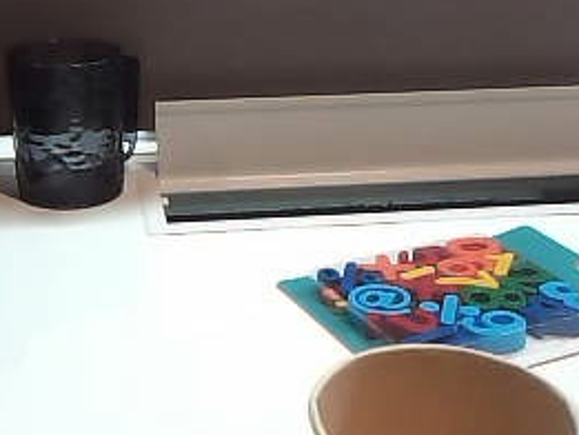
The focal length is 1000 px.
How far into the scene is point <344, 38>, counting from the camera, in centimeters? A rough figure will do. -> 74 centimeters.
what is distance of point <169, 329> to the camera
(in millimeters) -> 516 millimeters.
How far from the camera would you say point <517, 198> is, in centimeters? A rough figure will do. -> 70 centimeters.
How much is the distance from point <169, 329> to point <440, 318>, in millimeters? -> 137 millimeters.
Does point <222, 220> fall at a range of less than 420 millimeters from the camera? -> Nope.
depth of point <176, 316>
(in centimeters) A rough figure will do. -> 53 centimeters.
